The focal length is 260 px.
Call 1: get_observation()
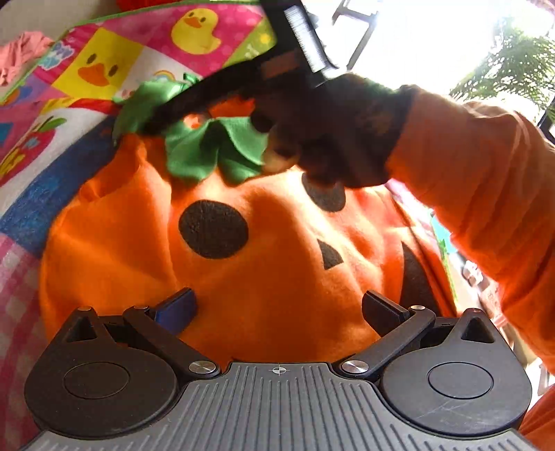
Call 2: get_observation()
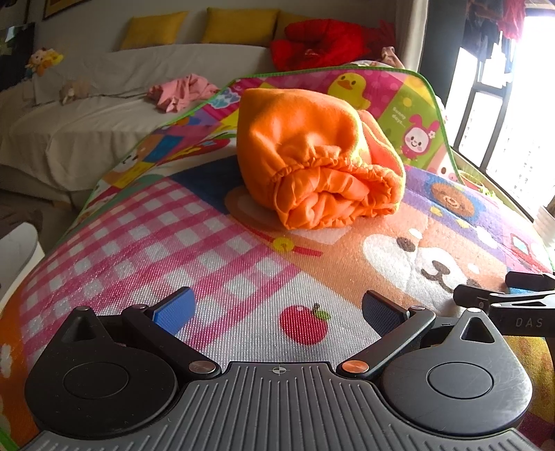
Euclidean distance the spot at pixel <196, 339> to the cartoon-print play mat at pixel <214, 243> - 81 millimeters
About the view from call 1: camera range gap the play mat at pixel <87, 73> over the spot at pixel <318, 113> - 233 millimeters
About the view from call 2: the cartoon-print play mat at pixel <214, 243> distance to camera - 194 millimeters
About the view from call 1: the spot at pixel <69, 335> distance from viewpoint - 63 millimeters
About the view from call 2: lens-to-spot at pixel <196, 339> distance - 130 millimeters
